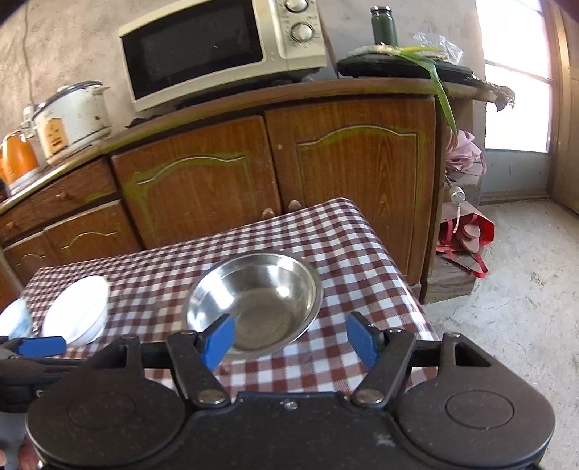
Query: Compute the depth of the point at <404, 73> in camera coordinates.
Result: The depth is 46.6 centimeters.
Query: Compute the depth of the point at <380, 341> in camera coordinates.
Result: The depth is 8.8 centimeters.
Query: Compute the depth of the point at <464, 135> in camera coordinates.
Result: The depth is 66.5 centimeters.
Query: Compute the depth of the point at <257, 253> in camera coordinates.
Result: The depth is 36.6 centimeters.
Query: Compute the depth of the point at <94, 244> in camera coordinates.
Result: The depth is 64.4 centimeters.
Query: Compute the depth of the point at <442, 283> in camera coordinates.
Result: The depth is 77.7 centimeters.
